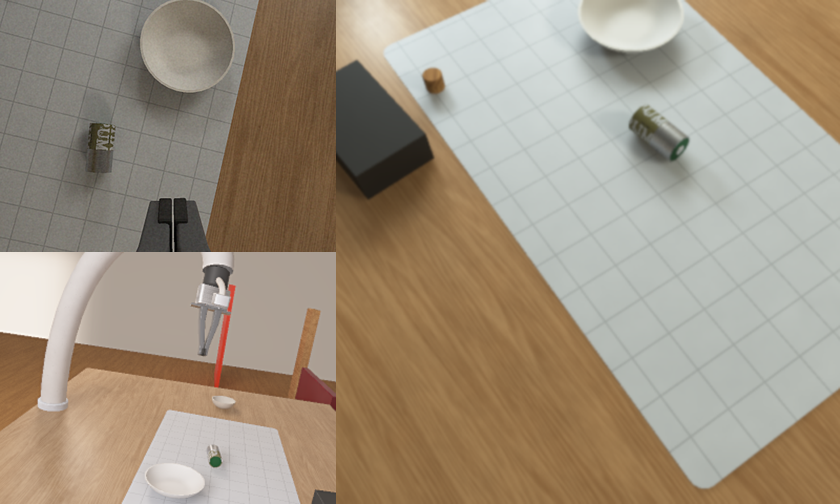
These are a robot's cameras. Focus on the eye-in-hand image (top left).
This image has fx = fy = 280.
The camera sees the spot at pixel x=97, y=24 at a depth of 15 in.
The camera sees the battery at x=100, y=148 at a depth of 13 in.
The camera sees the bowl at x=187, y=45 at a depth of 15 in.
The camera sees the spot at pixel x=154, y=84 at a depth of 15 in.
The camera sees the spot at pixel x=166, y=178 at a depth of 15 in.
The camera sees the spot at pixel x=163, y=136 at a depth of 15 in.
